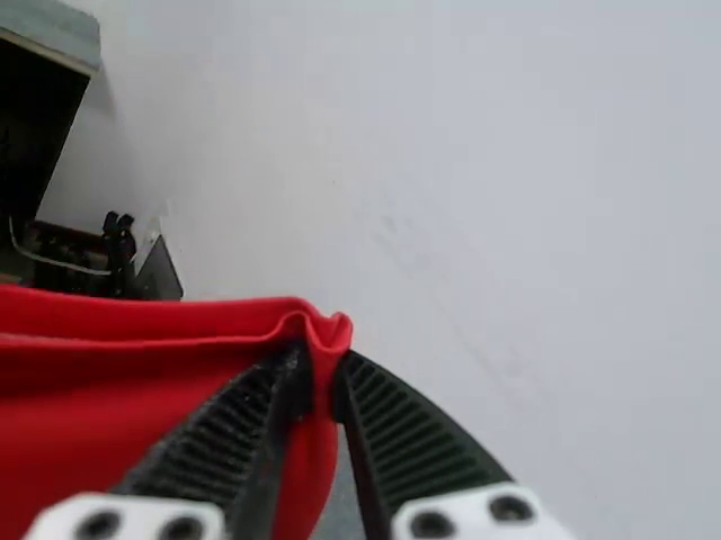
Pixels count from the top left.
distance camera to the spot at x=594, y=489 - 410mm
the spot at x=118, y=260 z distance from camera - 1402mm
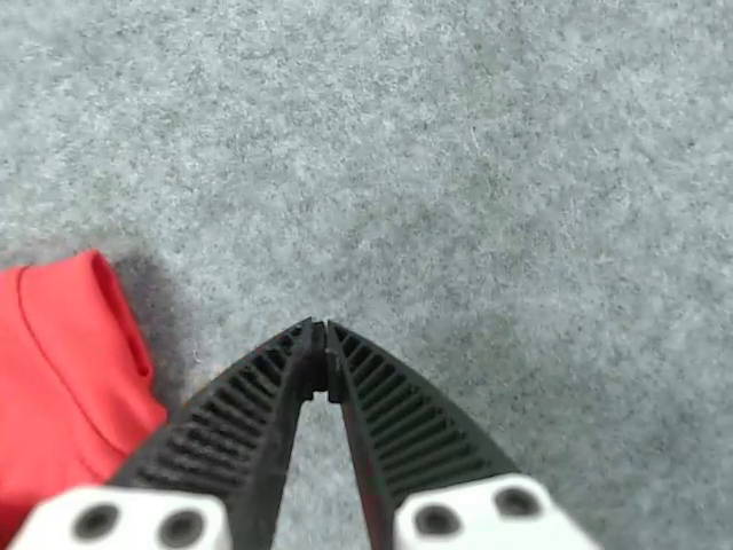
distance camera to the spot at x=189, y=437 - 90mm
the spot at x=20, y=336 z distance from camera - 142mm
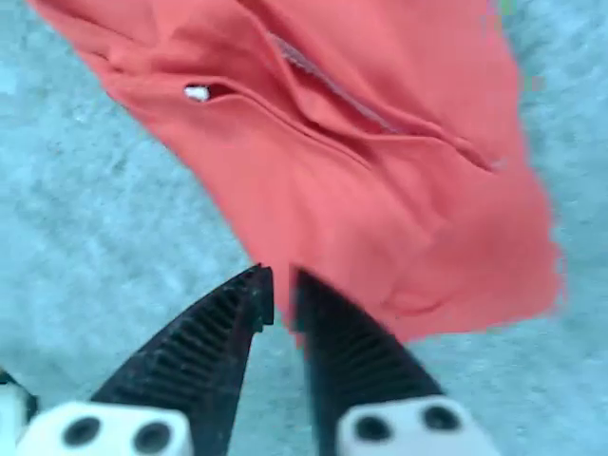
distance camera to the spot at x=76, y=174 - 184mm
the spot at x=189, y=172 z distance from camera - 180mm
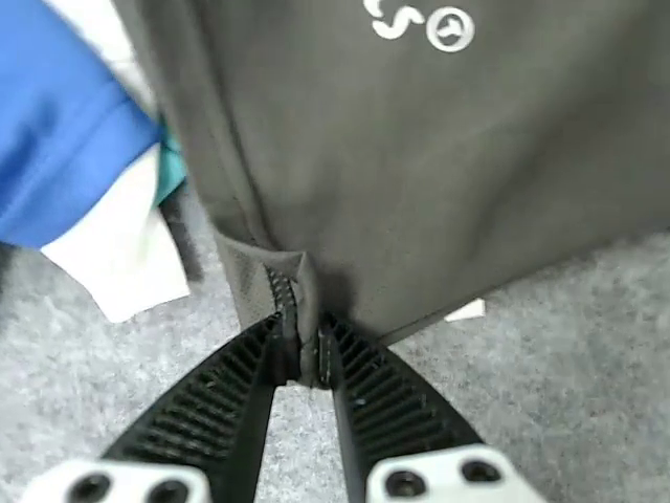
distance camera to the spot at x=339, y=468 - 184mm
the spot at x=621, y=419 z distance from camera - 178mm
